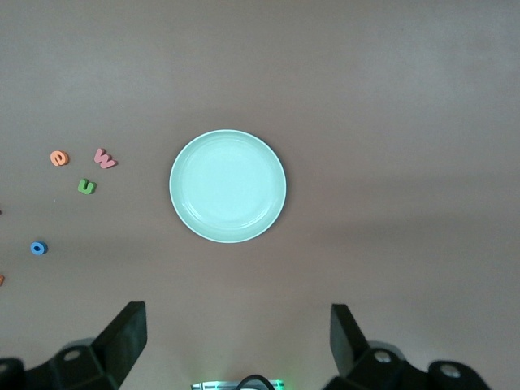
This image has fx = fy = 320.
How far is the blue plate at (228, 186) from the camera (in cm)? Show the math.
True span: about 19.7 cm
Opposite edges: (170, 186), (285, 186)
Span in pixels = 285 - 170 = 115 px
Depth = focal length * true span / span in pixels = 320 * 19.7 / 115 = 54.8 cm
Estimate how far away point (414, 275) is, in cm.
60.4
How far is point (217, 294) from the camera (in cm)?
61.3
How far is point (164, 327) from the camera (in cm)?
63.1
